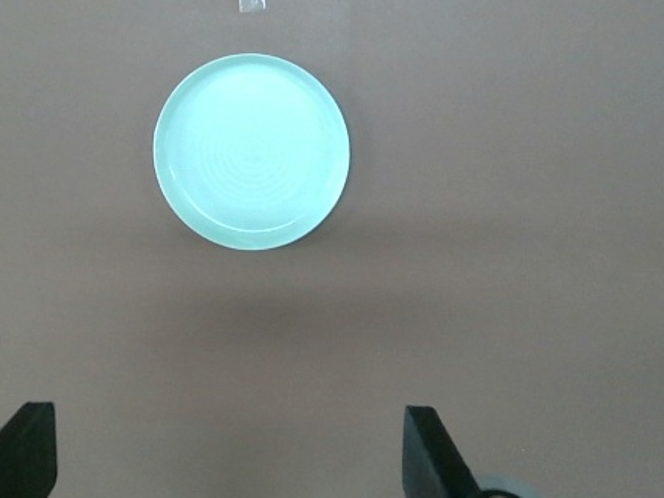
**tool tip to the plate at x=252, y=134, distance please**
41.7 cm.

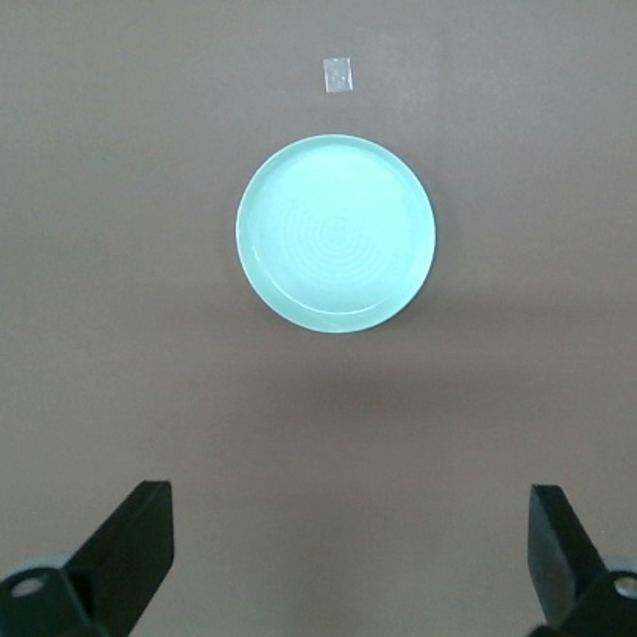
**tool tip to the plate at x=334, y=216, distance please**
42.5 cm.

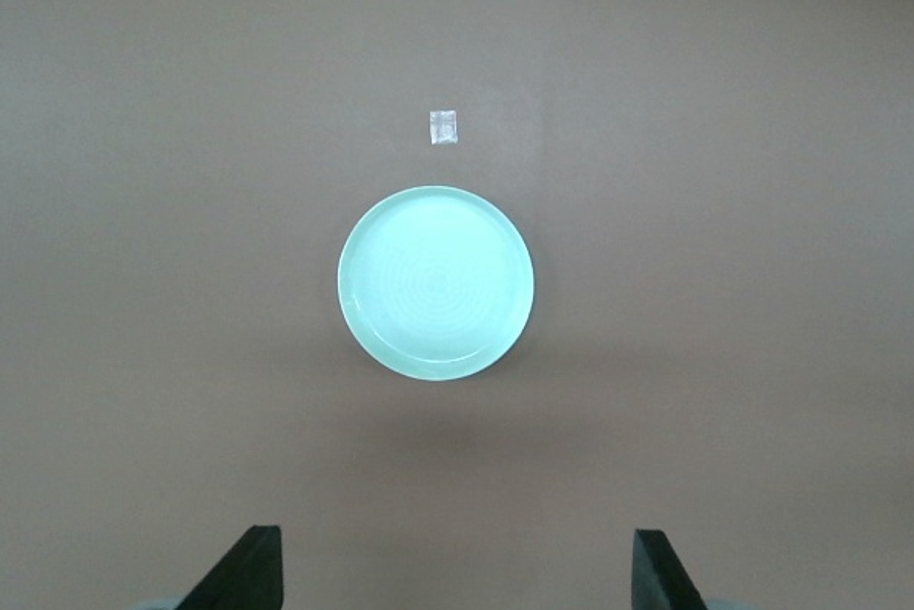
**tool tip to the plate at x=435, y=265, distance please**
42.7 cm.

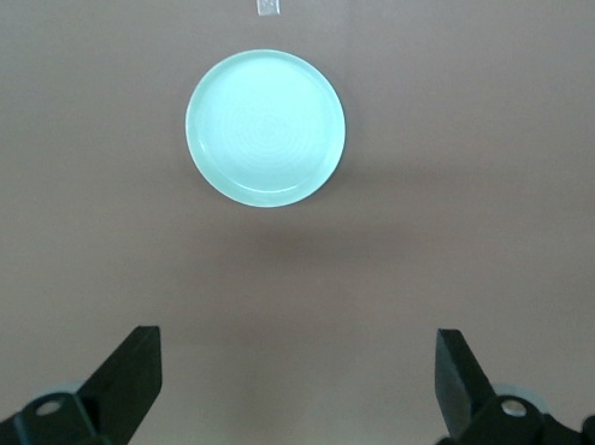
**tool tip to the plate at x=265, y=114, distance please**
41.2 cm.

